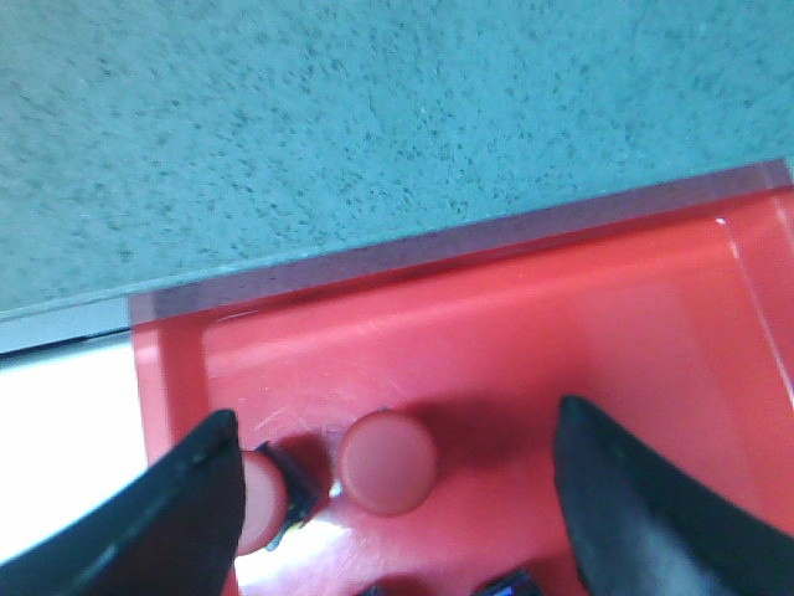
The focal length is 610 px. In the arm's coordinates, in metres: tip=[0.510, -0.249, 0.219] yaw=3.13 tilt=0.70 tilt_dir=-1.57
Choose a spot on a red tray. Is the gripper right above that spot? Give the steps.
Red tray: pixel (594, 324)
Going straight down, the gripper lands at: (411, 477)
Error right in the picture ≈ 0.095 m
Error up in the picture ≈ 0.076 m
Picture right, in the arm's axes = (cos(yaw), sin(yaw)) = (cos(3.13), sin(3.13)) = (-1.000, 0.012)
Picture up, in the arm's axes = (-sin(yaw), cos(yaw)) = (-0.012, -1.000)
Move = error right × picture right + error up × picture up = 0.095 × (-1.000, 0.012) + 0.076 × (-0.012, -1.000) = (-0.096, -0.075) m
Target = tip + move = (0.510, -0.249) + (-0.096, -0.075) = (0.414, -0.324) m
Length of the move = √((-0.096)² + (-0.075)²) = 0.122 m
Lined up (within 0.02 m)? 0.122 ≥ 0.02, so no
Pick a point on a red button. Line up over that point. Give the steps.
Red button: pixel (388, 465)
Going straight down, the gripper lands at: (411, 477)
Error right in the picture ≈ -0.009 m
Error up in the picture ≈ 0.005 m
Picture right, in the arm's axes = (cos(yaw), sin(yaw)) = (cos(3.13), sin(3.13)) = (-1.000, 0.012)
Picture up, in the arm's axes = (-sin(yaw), cos(yaw)) = (-0.012, -1.000)
Move = error right × picture right + error up × picture up = -0.009 × (-1.000, 0.012) + 0.005 × (-0.012, -1.000) = (0.009, -0.005) m
Target = tip + move = (0.510, -0.249) + (0.009, -0.005) = (0.519, -0.254) m
Length of the move = √(0.009² + (-0.005)²) = 0.010 m
Lined up before moving (within 0.02 m)? 0.010 < 0.02, so yes
